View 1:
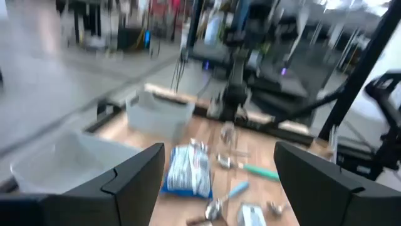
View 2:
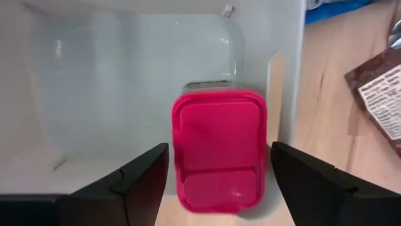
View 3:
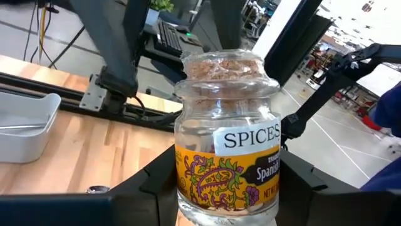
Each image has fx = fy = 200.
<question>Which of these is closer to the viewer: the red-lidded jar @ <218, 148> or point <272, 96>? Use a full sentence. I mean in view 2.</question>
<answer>Of the red-lidded jar @ <218, 148> and point <272, 96>, nearest the camera position is the red-lidded jar @ <218, 148>.</answer>
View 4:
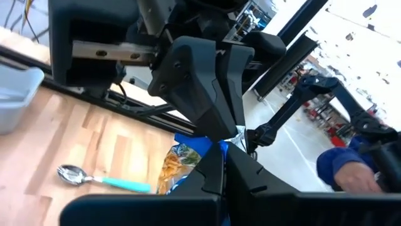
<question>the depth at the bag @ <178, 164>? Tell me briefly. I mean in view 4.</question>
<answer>The bag @ <178, 164> sits 0.13 m from the camera.</answer>
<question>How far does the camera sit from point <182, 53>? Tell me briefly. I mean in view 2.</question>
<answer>Point <182, 53> is at a depth of 0.17 m.</answer>
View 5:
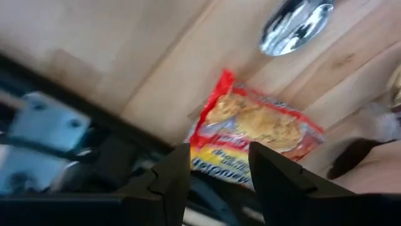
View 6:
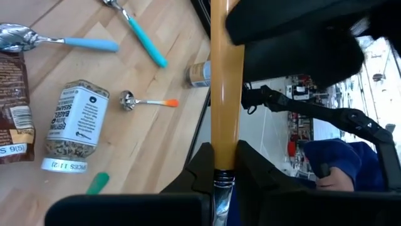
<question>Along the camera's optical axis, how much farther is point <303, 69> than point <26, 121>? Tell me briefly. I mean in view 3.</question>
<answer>The range offset of point <303, 69> beyond point <26, 121> is 4.86 m.</answer>
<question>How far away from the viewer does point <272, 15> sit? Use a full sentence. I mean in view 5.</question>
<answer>Seen from the camera, point <272, 15> lies at a depth of 0.14 m.</answer>
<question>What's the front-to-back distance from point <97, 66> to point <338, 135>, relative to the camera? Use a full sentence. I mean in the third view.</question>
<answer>The depth of point <338, 135> minus the depth of point <97, 66> comes out to 1.49 m.</answer>
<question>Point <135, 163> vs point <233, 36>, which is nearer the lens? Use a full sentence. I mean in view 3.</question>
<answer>Measured from the camera, the closer of point <135, 163> and point <233, 36> is point <233, 36>.</answer>
